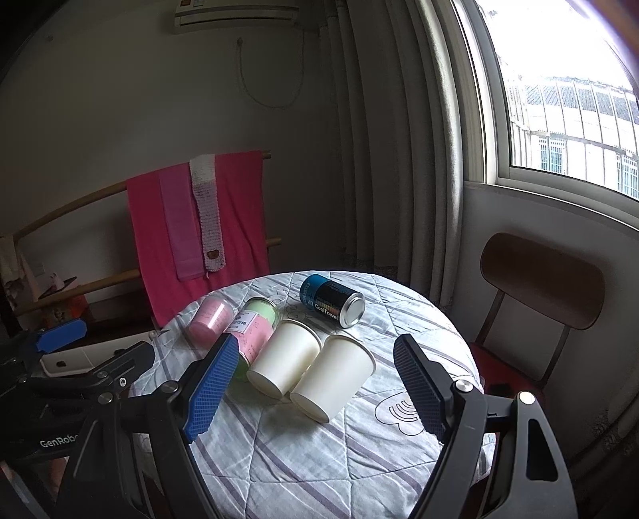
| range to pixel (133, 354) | 108 mm |
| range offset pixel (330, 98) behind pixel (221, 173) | 226 mm |
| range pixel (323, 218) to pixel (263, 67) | 1116 mm |
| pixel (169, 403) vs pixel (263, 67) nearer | pixel (169, 403) |
